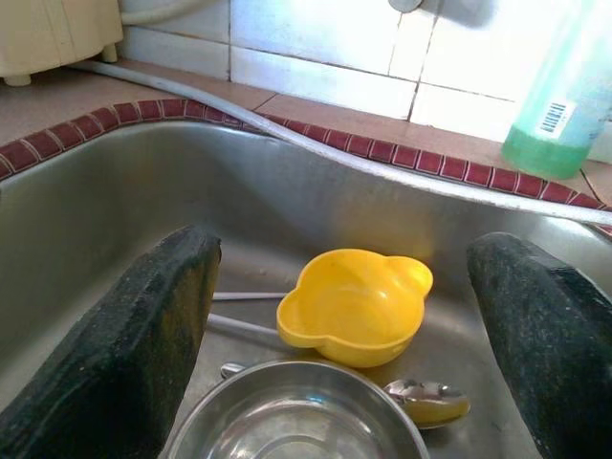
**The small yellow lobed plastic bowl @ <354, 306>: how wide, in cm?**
10.6 centimeters.

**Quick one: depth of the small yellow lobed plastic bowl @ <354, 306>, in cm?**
34.1 centimeters.

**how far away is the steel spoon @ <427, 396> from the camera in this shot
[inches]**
11.6 inches.

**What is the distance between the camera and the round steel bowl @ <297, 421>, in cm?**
28.4 centimeters.

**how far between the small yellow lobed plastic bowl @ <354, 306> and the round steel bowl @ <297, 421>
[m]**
0.106 meters.

